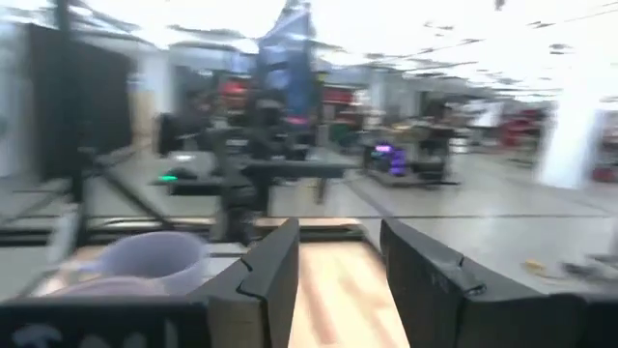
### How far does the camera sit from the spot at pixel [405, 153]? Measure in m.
Around 5.19 m.

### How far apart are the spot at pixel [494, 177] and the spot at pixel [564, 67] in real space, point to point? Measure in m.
Around 2.06 m.

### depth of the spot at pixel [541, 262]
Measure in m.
Around 2.83 m.

